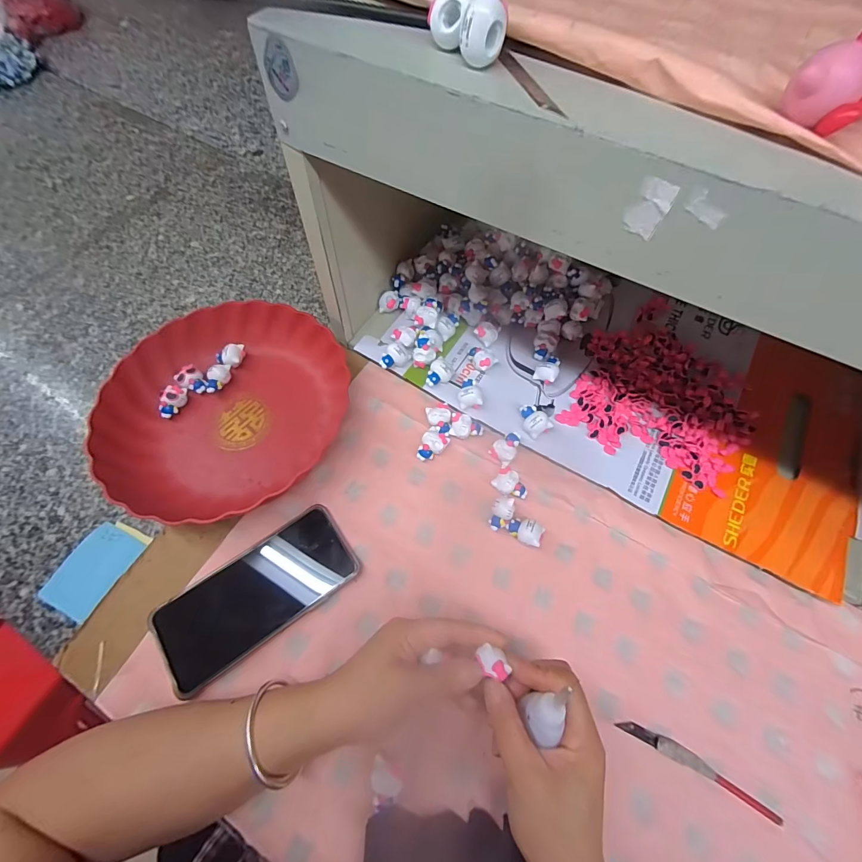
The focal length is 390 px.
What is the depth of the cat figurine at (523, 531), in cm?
36.7
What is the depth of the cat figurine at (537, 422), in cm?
40.7
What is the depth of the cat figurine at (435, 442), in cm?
40.6
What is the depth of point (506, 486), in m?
0.378
